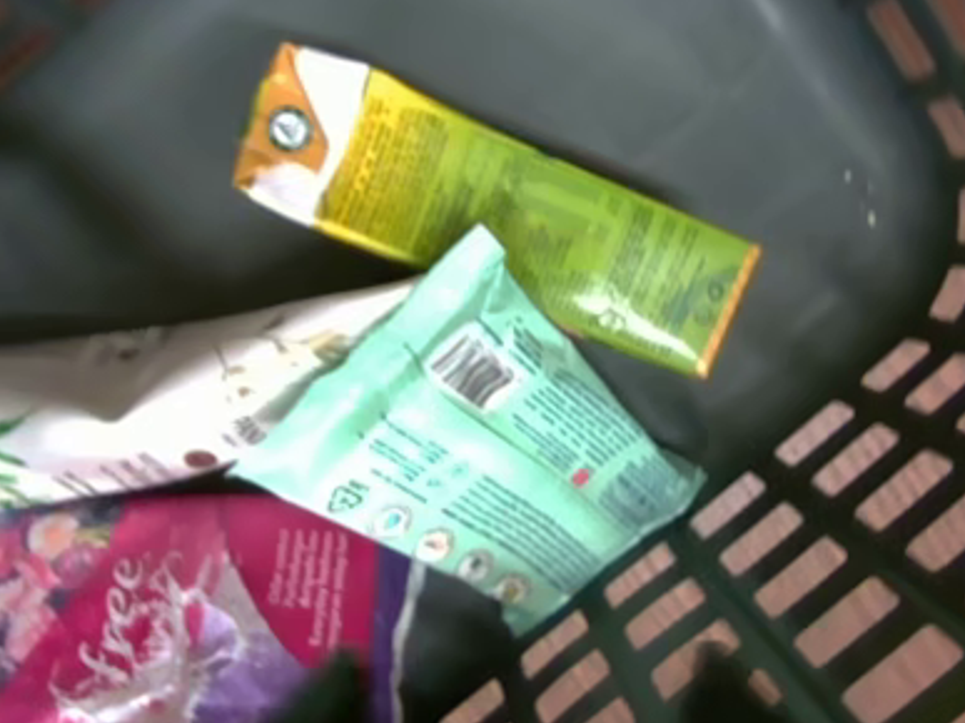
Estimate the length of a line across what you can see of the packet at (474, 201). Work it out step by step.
Physical size ≈ 15.2 cm
Edge pixels: (256, 112), (734, 307)
Apparent size = √((734 − 256)² + (307 − 112)²) = 516 px
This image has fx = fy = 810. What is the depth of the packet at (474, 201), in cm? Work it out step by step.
Depth = focal length × physical size / apparent size = 810 × 15.2 / 516 = 23.9 cm
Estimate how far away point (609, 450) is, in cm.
25.1
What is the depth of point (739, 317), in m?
0.275
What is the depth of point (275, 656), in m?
0.213
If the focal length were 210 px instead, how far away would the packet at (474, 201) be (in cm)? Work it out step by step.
Depth = focal length × physical size / apparent size = 210 × 15.2 / 516 = 6.2 cm
